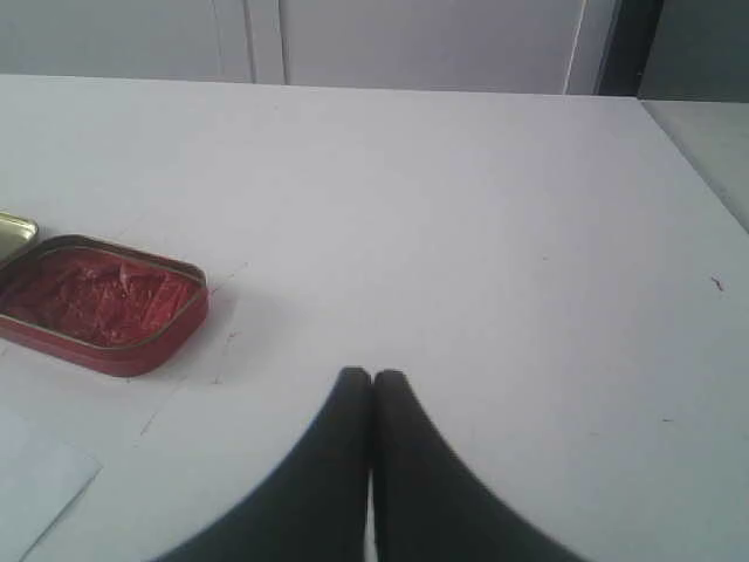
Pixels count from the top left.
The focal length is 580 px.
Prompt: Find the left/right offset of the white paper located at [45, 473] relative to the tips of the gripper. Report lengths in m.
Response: left by 0.159

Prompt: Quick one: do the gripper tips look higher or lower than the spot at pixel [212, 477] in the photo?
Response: Higher

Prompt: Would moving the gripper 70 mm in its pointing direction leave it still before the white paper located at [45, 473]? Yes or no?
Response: Yes

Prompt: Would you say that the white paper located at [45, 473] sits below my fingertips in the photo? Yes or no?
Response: Yes

